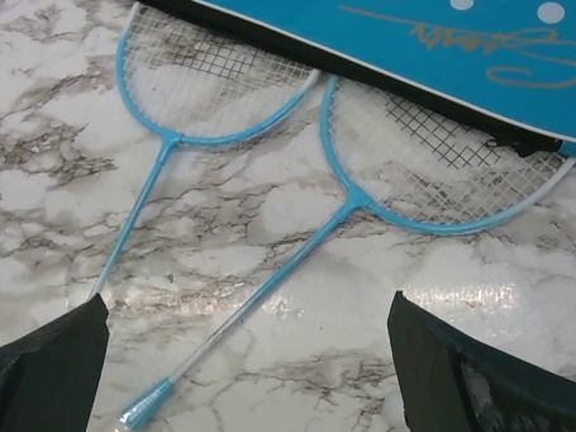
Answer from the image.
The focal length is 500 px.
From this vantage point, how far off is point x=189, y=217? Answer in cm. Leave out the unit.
42.8
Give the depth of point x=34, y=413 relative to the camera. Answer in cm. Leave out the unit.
9.8
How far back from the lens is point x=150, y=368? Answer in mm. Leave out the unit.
401
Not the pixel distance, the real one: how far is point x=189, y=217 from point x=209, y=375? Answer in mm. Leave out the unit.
134
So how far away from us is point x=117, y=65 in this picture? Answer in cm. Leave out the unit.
46.8
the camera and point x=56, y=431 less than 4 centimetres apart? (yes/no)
no
